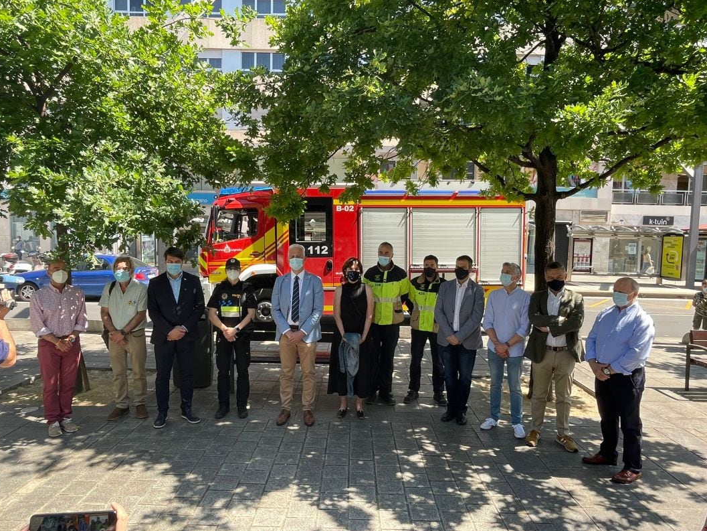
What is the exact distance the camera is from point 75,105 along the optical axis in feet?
18.9

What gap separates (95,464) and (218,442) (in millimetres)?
1129

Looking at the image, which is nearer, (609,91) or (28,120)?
(609,91)

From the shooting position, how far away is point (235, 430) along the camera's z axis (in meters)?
5.21

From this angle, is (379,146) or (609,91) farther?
(379,146)

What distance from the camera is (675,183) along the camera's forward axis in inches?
1141

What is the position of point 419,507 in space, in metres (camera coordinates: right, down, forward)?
(0.53, 1.94, 3.77)

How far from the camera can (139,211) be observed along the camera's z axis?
5.02 metres

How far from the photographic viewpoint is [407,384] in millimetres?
7072

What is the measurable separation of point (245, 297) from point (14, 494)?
9.10 feet

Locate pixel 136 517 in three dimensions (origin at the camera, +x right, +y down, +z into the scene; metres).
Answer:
(-1.66, 1.93, 3.58)

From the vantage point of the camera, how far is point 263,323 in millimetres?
6783

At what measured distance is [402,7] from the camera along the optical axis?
5.59 metres

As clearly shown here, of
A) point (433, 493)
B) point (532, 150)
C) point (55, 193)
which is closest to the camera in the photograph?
point (433, 493)

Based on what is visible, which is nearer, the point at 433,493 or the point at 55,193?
the point at 433,493

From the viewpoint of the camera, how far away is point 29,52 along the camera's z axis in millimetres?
5074

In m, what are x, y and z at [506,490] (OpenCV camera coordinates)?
(1.32, 1.93, 4.04)

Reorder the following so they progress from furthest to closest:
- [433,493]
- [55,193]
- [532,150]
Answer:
[532,150]
[55,193]
[433,493]

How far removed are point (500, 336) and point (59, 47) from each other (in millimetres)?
5819

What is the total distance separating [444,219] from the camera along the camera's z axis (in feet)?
39.9

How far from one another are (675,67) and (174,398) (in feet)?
22.9

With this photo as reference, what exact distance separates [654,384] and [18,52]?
9.54 m

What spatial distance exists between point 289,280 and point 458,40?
325cm
